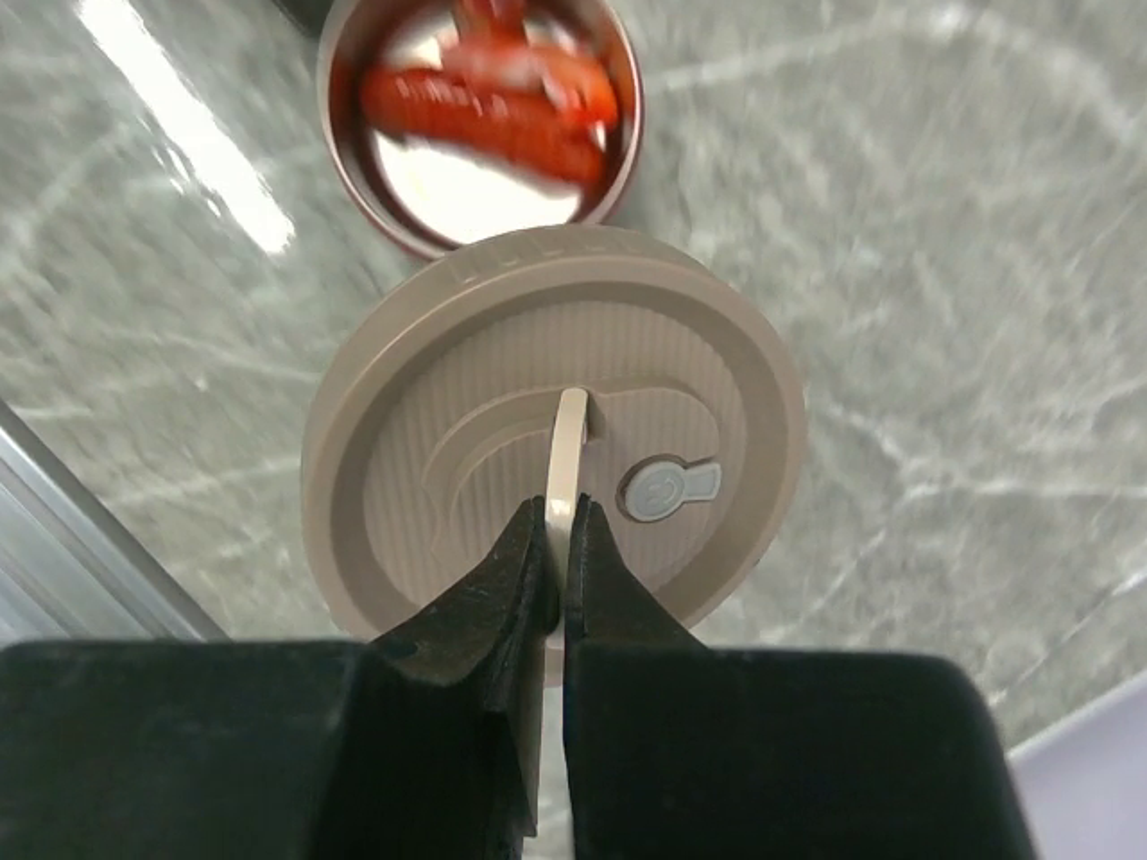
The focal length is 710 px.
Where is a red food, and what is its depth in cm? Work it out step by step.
Position in the image: (515, 126)
Edges: (360, 85), (602, 152)
Size in the image = √((602 - 360)² + (152 - 85)²) = 251 px
Actual size ≈ 9.4 cm
Distance from the camera = focal length · actual size / size in the image = 710 · 9.4 / 251 = 26.6 cm
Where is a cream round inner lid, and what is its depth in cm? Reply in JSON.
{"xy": [436, 402], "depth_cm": 13.9}
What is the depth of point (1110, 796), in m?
0.41
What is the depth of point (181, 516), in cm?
32.4
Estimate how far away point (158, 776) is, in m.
0.03
